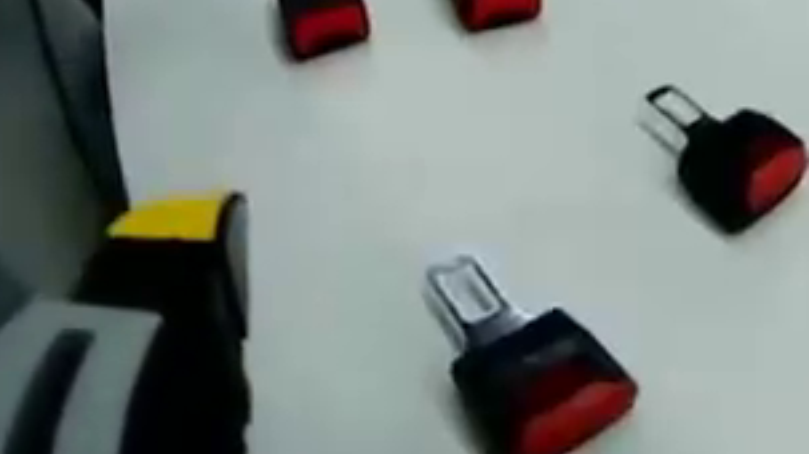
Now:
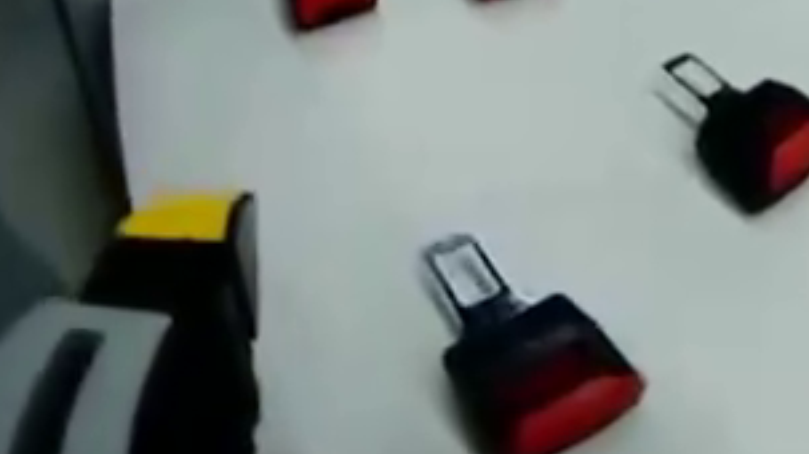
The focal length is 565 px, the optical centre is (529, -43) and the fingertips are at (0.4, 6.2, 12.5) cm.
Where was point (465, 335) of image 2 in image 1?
[470, 349]
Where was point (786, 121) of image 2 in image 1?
[762, 148]
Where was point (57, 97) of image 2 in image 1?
[40, 120]
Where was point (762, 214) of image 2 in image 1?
[741, 235]
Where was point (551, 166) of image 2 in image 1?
[542, 191]
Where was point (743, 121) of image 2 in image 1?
[722, 149]
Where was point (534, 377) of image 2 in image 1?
[536, 387]
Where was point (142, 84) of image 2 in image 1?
[137, 111]
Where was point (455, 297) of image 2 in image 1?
[458, 314]
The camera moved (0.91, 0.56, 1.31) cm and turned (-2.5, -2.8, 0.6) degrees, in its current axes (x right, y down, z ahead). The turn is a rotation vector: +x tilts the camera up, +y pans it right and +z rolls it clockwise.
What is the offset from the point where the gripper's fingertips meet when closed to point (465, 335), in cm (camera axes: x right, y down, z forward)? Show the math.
Same point in image 1: (470, 349)
Lens distortion: noticeable, but triangulation still works here
Without the rotation = (470, 349) rotated by (2.5, 2.8, -0.6) degrees = (503, 313)
Disparity in x = 503 − 465 = 38 px
Pixels from centre = 503 − 529 = -26 px
Depth = (focal length × move right − pixels from centre × move ahead) ÷ disparity = (565 × 0.91 − (-26) × 1.31) ÷ 38 = (514.15 − (-34.06)) ÷ 38 = 548.21 ÷ 38 = 14.4 cm
Right of the camera ≈ -1.9 cm
Down from the camera ≈ 11.6 cm
From the fingertips = (right, down, depth) − fingertips = (-1.9, 11.6, 14.4) − (0.4, 6.2, 12.5) = (-2.3, 5.4, 1.9) cm
Between the fingers? no
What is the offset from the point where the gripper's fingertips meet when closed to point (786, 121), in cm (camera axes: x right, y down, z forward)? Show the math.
Same point in image 1: (762, 148)
Lens distortion: too large to triangulate
Estimated depth ≈ 20.5 cm
Right of the camera ≈ 10.4 cm
Down from the camera ≈ 6.6 cm
From the fingertips = (right, down, depth) − fingertips = (10.4, 6.6, 20.5) − (0.4, 6.2, 12.5) = (10.0, 0.4, 8.0) cm
Between the fingers? no
